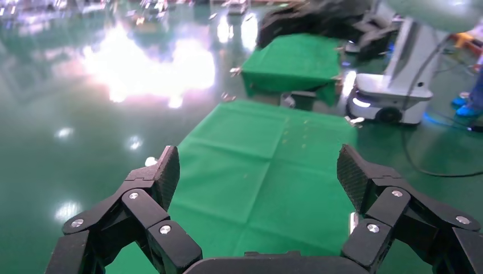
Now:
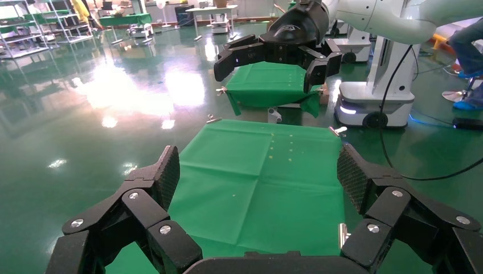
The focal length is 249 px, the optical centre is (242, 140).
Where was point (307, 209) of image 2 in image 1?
[319, 196]
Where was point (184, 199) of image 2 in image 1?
[193, 175]
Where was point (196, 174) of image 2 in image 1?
[207, 152]
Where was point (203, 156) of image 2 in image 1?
[215, 134]
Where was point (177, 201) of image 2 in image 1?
[186, 177]
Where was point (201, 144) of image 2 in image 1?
[213, 122]
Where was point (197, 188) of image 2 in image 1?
[208, 165]
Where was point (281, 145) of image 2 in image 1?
[294, 130]
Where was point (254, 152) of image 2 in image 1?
[267, 135]
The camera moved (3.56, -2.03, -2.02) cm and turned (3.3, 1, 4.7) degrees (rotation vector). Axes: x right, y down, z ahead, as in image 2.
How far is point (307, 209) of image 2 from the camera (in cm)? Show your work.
Same point in image 1: (319, 196)
Lens distortion: small
With the camera's turn undone = (319, 196) rotated by (-3.3, -1, -4.7) degrees = (320, 204)
Disparity in x = 320 - 307 = 13 px
Pixels from centre = 320 - 242 = 78 px
Depth = (focal length * move right - pixels from centre * move ahead) / disparity = (249 * 3.56 - 78 * (-2.02)) / 13 = (886.44 - (-157.56)) / 13 = 1044 / 13 = 80.3 cm
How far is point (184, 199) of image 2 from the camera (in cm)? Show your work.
Same point in image 1: (193, 175)
Lens distortion: small
With the camera's turn undone = (193, 175) rotated by (-3.3, -1, -4.7) degrees = (192, 194)
Disparity in x = 192 - 184 = 8 px, too small to triangulate
Depth by eye ~ 81.8 cm
